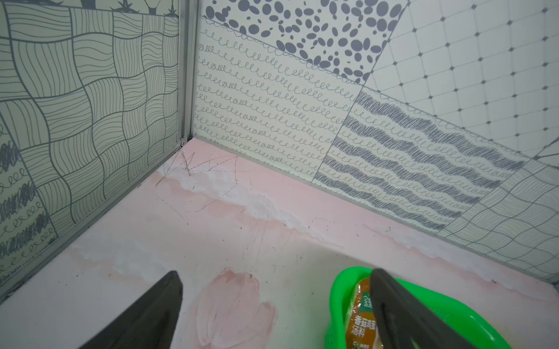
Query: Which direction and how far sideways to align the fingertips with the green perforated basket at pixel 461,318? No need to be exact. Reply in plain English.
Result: Maybe 11 inches right.
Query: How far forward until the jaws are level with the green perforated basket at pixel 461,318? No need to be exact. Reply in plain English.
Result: 4 inches more.
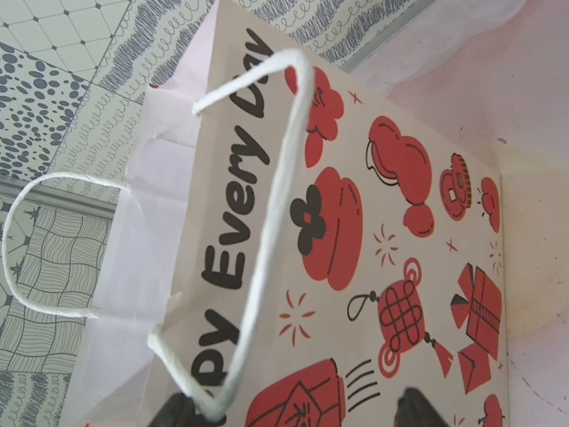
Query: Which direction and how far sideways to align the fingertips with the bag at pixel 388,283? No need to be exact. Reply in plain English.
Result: Maybe 2 inches right.
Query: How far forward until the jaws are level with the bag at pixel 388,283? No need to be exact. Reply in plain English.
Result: 4 inches more.
